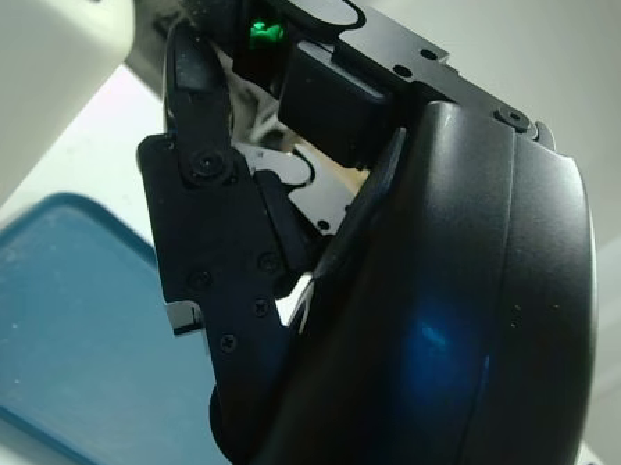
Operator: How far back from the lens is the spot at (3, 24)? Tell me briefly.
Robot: It's about 11.8 cm away.
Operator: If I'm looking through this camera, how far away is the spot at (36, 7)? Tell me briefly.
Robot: 12.0 cm from the camera.
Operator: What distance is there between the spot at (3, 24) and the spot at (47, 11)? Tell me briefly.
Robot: 1.3 cm
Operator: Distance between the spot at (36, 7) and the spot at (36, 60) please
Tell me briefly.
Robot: approx 1.9 cm
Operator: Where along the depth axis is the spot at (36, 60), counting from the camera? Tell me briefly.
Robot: Around 13.3 cm.
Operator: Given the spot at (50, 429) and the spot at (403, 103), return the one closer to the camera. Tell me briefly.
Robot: The spot at (403, 103).
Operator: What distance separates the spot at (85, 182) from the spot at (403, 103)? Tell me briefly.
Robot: It comes to 27.4 cm.
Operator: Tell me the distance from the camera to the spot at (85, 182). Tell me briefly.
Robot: Roughly 29.1 cm.
